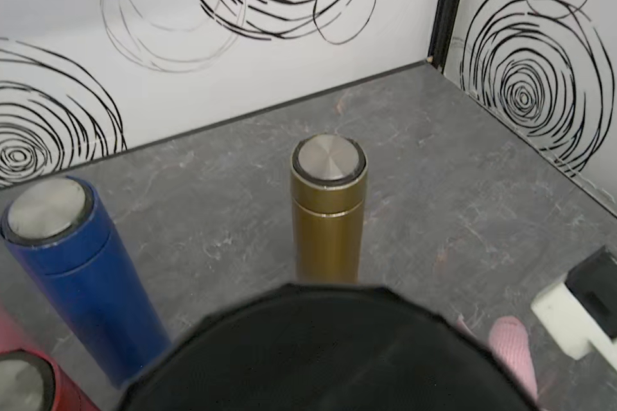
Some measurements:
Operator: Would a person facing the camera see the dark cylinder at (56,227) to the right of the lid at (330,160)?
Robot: yes
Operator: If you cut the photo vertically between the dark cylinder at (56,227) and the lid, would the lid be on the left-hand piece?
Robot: no
